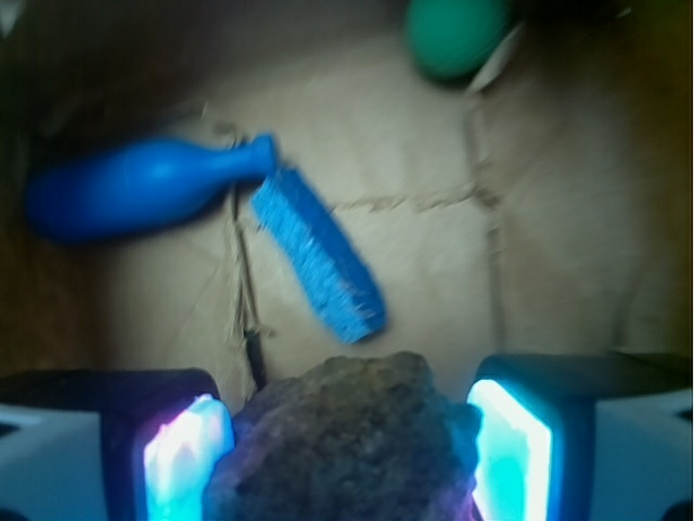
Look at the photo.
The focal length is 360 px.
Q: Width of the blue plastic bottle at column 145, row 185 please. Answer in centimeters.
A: 3.5 centimetres
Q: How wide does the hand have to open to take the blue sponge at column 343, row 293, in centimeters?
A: 2.2 centimetres
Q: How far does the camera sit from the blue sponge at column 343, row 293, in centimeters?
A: 13.0 centimetres
